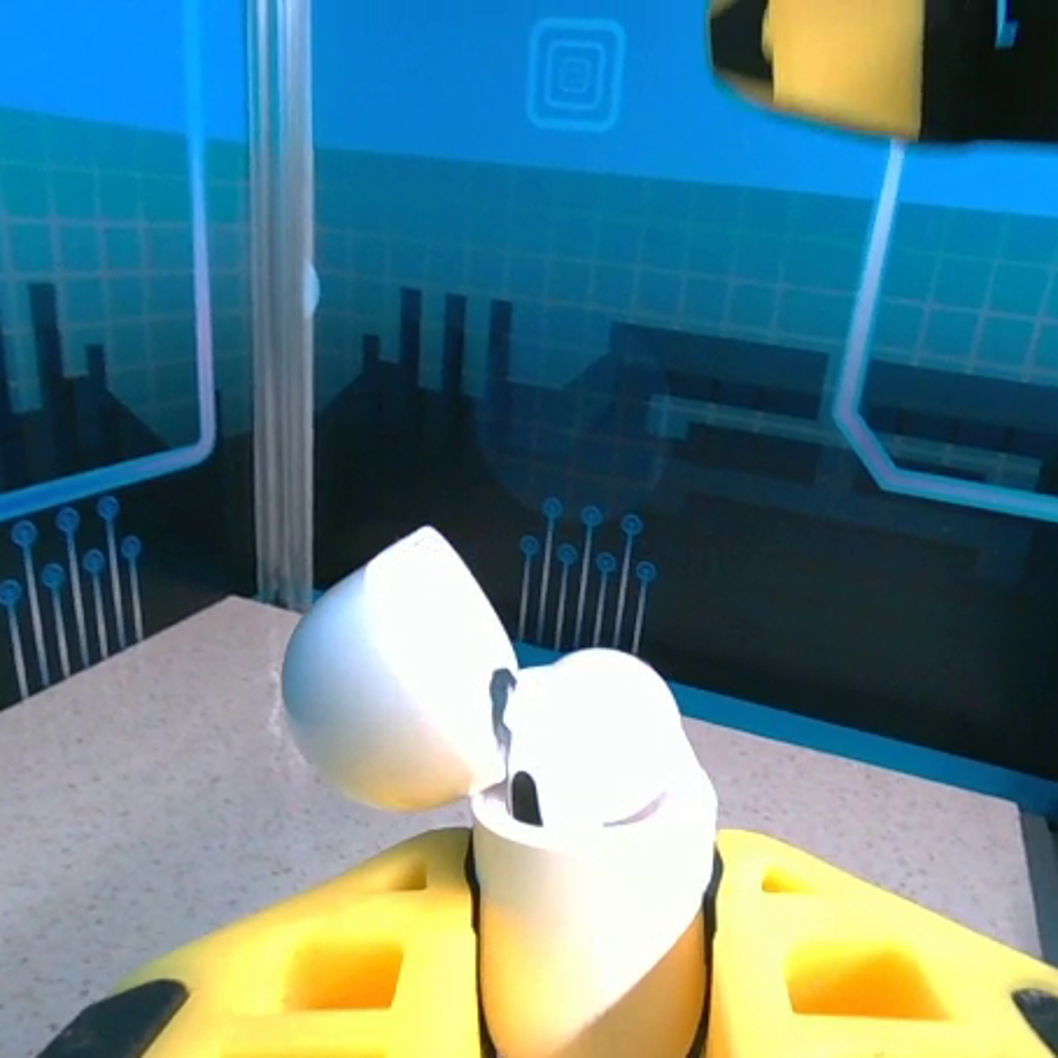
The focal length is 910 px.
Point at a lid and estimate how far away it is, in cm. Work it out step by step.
Position in the image: (392, 662)
Opposite edges: (339, 582), (467, 796)
Span in pixels = sqrt((467 - 339)^2 + (796 - 582)^2) = 249 px
Real span: about 2.3 cm
Distance from the camera = focal length * real span / span in pixels = 910 * 2.3 / 249 = 8.4 cm
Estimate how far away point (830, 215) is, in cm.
65.3
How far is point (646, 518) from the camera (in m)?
0.771
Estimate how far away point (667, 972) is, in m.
0.076
